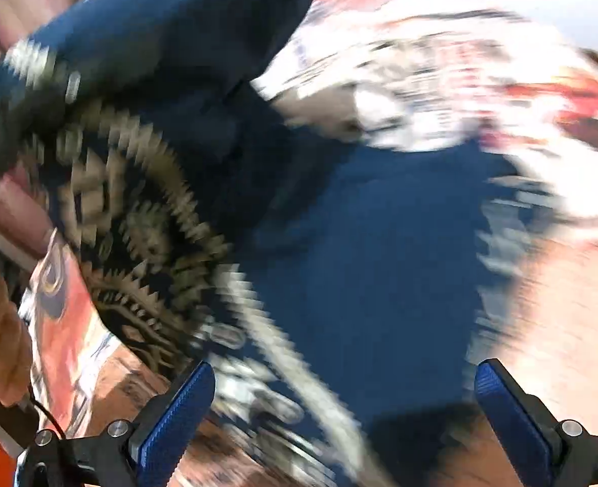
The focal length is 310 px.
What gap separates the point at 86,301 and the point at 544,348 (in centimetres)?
51.9

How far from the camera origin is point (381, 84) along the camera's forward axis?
285mm

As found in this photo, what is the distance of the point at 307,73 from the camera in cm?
34.6

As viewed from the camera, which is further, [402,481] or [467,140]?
[467,140]

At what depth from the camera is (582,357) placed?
109 millimetres

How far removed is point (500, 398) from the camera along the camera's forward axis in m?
0.073

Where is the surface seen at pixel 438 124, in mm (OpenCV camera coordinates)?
(120, -109, 244)

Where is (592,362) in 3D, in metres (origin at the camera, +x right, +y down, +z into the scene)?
(0.160, 0.063, 0.104)

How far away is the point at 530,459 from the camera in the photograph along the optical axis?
4.8cm

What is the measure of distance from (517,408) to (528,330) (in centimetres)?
9.9

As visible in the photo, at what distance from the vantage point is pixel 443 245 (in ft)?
0.614

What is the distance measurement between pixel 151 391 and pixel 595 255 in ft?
1.135

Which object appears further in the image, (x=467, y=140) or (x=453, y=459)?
(x=467, y=140)

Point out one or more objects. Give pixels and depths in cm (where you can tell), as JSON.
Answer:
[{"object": "navy blue garment", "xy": [366, 253]}, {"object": "printed cover", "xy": [467, 75], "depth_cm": 27.6}]

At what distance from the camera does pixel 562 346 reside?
0.119 m

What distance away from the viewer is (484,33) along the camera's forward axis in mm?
319

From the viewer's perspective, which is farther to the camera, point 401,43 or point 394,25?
point 394,25

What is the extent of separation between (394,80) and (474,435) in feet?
1.056
